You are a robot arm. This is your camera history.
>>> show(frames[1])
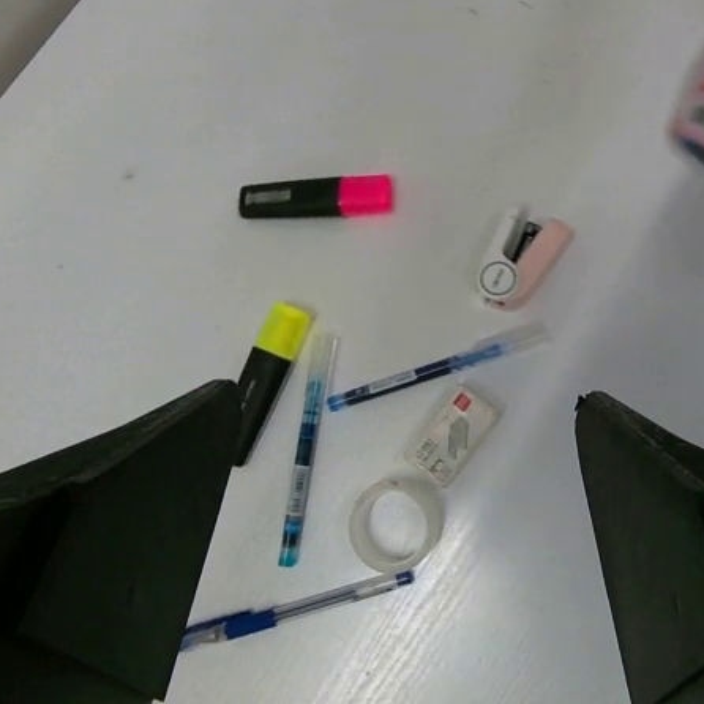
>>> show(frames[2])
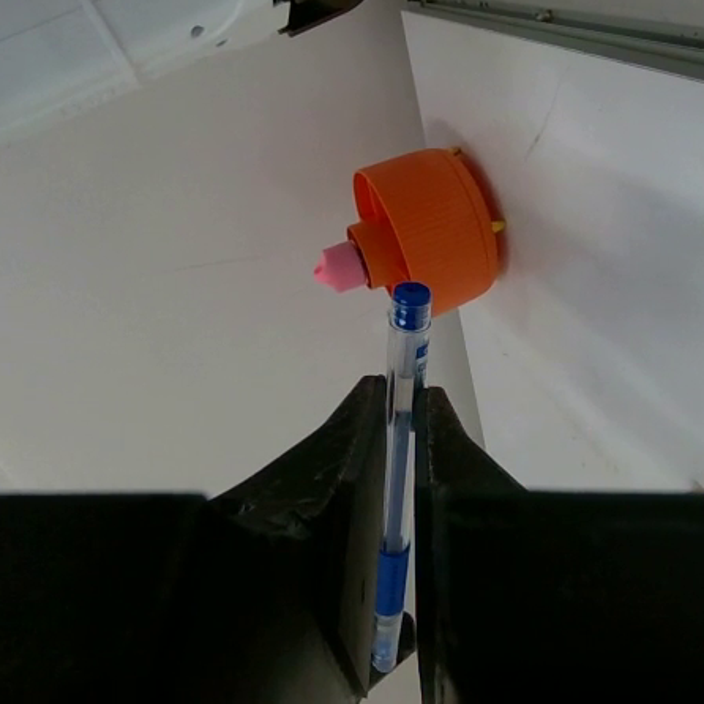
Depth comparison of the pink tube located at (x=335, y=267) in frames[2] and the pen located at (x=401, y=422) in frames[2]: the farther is the pink tube.
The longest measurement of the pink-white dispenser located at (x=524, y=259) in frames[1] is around 6.2 cm.
